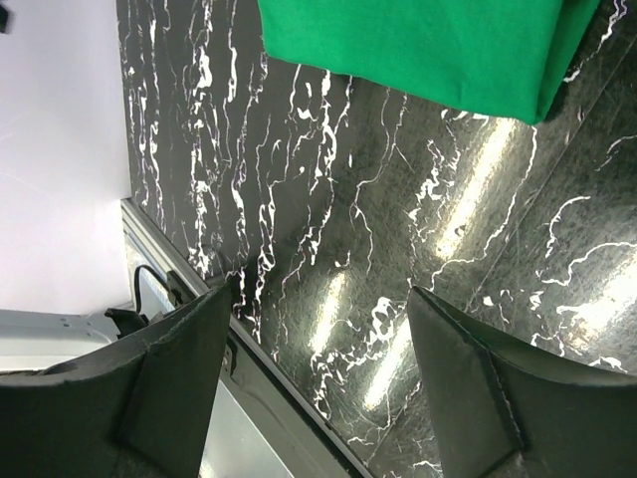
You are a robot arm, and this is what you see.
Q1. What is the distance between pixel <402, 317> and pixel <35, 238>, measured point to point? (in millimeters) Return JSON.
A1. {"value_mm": 689}

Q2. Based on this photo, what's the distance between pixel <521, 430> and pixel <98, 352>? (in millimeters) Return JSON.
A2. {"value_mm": 86}

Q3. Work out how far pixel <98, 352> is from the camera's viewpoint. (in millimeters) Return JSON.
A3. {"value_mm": 85}

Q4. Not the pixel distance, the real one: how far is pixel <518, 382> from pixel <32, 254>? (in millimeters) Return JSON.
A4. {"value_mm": 845}

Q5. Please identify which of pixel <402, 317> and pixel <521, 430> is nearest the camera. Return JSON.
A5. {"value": "pixel <521, 430>"}

